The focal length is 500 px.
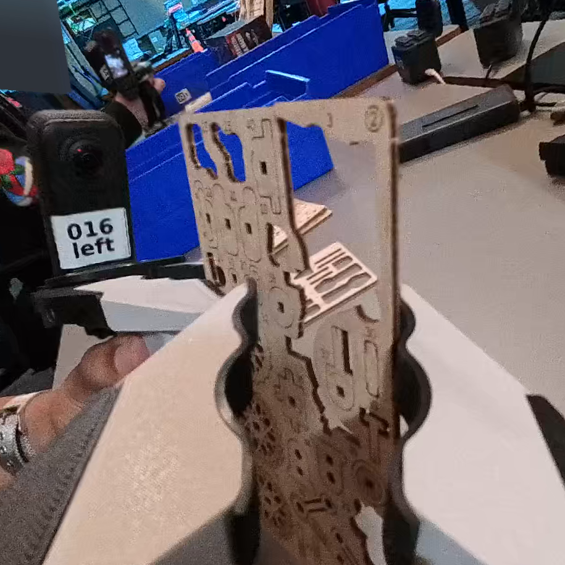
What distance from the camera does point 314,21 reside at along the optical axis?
1009 millimetres

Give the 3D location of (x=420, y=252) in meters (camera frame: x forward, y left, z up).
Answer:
(0.385, -0.111, 0.020)

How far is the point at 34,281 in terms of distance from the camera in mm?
1177

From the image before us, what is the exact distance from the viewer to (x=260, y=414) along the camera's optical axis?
16.4 centimetres

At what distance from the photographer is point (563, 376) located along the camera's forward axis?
23.4 centimetres

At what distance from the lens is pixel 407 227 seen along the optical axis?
0.426m

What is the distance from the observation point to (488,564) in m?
0.058

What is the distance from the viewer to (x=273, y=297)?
14.9cm

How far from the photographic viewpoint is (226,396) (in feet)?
0.320

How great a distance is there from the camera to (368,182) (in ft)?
1.764

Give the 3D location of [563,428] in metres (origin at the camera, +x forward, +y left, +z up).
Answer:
(0.078, -0.048, -0.025)
